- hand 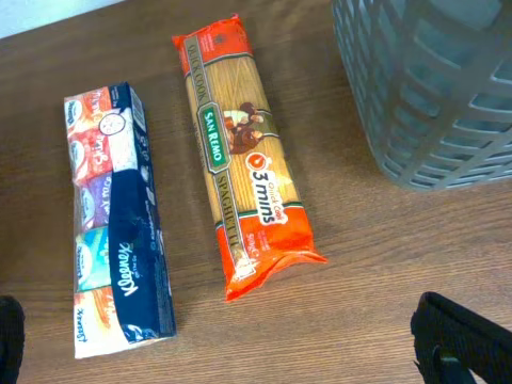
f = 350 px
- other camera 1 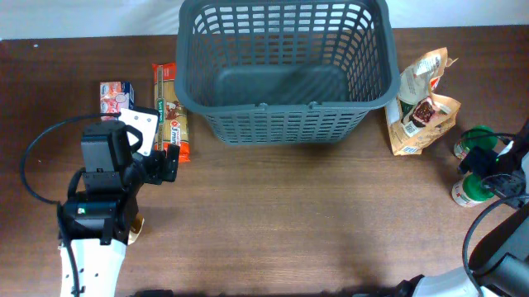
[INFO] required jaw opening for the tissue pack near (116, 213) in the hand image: 76 mm.
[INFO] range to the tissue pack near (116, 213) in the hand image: 315 mm.
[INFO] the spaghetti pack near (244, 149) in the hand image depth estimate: 334 mm.
